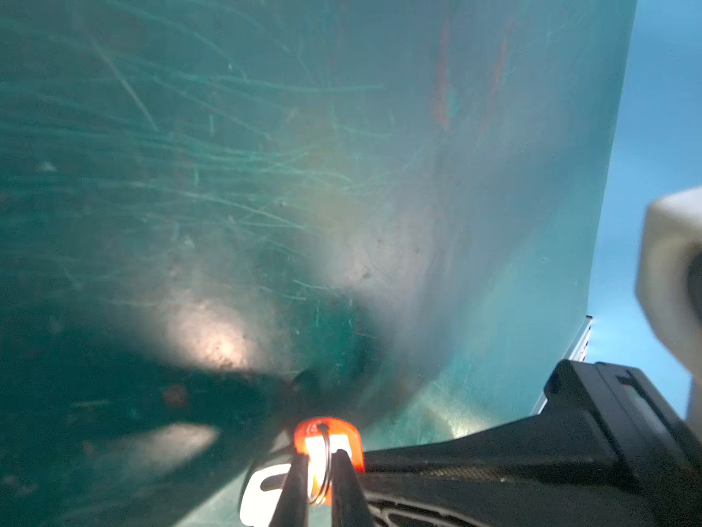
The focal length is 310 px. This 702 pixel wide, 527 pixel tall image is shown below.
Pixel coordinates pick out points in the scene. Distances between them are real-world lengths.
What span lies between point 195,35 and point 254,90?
0.58 inches

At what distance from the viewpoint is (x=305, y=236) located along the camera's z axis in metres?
0.090

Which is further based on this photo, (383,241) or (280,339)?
(383,241)

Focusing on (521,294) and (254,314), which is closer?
(254,314)

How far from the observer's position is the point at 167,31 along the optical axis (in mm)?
59

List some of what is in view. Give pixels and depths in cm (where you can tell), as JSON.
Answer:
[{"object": "silver key", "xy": [262, 493], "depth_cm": 9.1}, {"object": "keyring", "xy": [327, 472]}, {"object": "red-orange tag", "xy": [331, 434]}]

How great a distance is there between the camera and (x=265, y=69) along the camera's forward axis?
0.244 feet

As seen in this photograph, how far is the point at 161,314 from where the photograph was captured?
64mm

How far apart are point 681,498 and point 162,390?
135mm

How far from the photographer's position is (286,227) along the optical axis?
8.4cm

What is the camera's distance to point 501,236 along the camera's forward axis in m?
0.195

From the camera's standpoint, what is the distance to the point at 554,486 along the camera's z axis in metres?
0.089

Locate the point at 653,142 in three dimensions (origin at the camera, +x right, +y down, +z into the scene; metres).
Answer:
(0.314, -0.117, 0.372)

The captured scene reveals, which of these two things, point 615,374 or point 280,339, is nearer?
point 280,339

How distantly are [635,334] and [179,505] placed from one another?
0.582 meters

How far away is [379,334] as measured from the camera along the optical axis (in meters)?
0.124

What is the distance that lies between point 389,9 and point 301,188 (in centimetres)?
5.9

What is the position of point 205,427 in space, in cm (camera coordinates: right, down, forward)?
(-3.9, 4.0, 7.4)
